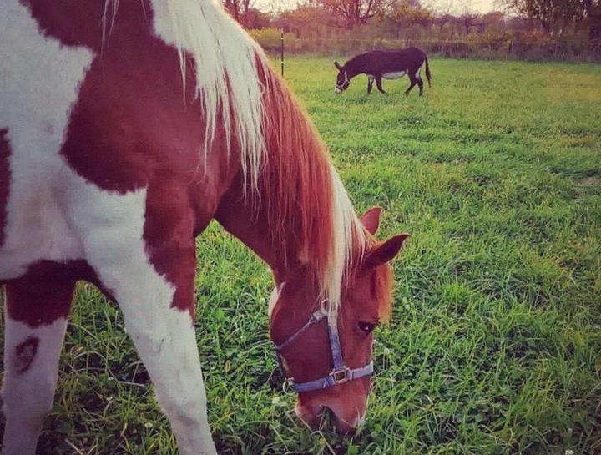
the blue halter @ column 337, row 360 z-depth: 7 feet
